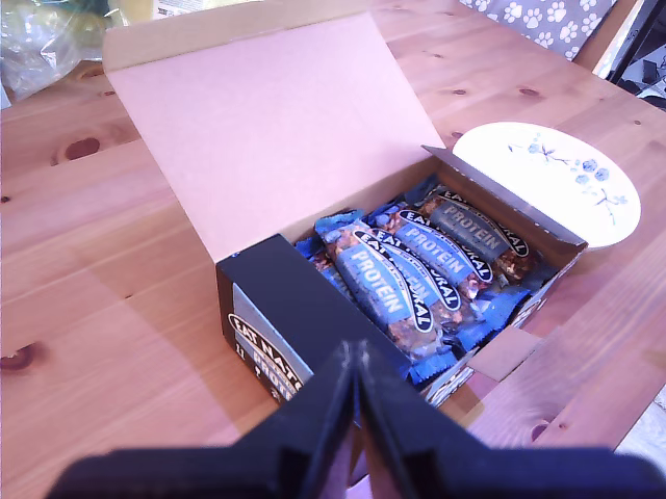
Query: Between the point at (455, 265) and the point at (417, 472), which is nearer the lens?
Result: The point at (417, 472).
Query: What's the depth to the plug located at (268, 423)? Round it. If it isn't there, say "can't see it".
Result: can't see it
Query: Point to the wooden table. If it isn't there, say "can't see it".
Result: (95, 313)
